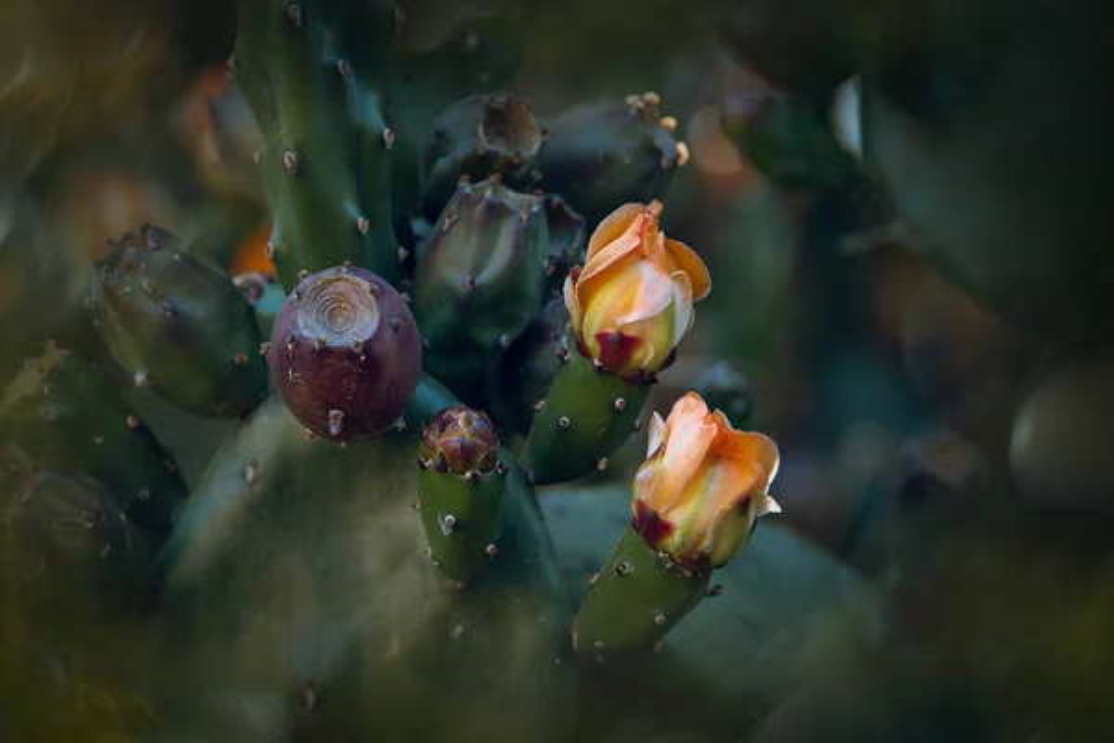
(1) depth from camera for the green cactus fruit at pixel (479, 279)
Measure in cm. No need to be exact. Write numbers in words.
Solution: seventy-three centimetres
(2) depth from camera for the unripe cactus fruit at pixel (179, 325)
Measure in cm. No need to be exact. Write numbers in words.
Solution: seventy-three centimetres
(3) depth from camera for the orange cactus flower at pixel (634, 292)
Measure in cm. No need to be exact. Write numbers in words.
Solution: sixty-seven centimetres
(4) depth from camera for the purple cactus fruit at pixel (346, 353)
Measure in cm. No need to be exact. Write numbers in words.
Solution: sixty-seven centimetres
